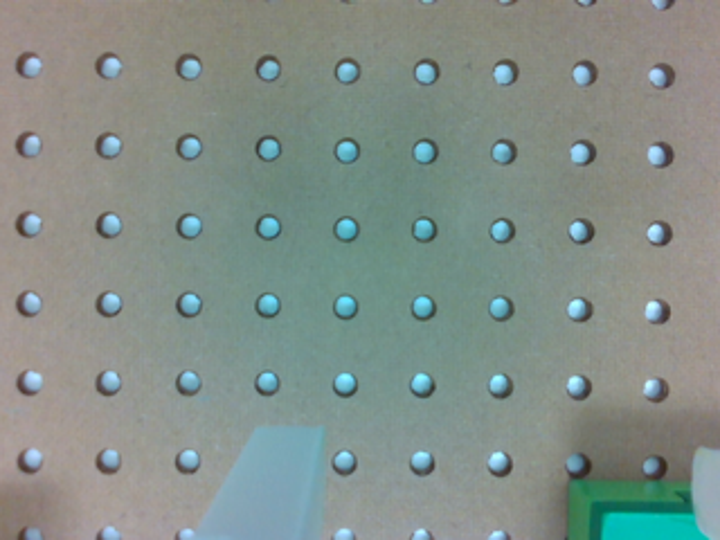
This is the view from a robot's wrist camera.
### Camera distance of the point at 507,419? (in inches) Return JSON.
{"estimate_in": 8.9}

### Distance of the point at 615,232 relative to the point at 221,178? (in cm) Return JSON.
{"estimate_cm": 12.8}

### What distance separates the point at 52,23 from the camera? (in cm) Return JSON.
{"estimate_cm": 22.1}

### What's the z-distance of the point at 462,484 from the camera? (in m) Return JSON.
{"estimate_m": 0.225}

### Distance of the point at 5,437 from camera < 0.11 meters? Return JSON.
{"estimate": false}

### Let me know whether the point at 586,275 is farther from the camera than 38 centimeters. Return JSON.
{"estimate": false}

